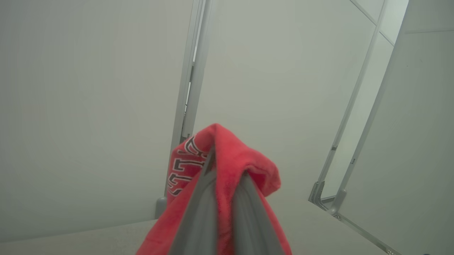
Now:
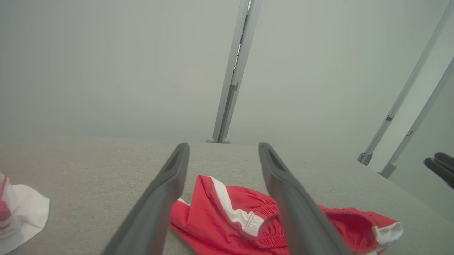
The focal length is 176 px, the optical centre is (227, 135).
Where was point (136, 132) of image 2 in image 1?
[61, 204]
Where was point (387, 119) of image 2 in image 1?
[332, 148]
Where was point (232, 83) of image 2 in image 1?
[182, 135]
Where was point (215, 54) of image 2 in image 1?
[161, 107]
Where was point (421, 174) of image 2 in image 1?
[369, 199]
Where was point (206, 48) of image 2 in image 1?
[149, 101]
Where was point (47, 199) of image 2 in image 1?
out of view
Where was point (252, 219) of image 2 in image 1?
out of view
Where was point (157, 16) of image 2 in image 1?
[84, 69]
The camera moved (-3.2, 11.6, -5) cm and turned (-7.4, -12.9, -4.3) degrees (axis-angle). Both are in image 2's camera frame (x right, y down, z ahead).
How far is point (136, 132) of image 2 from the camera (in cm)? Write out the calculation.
In image 1: (61, 204)
Lens distortion: too large to triangulate
Estimated depth ≈ 67.1 cm
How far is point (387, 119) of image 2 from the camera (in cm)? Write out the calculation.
In image 1: (332, 148)
Lens distortion: too large to triangulate
Estimated depth ≈ 103.7 cm
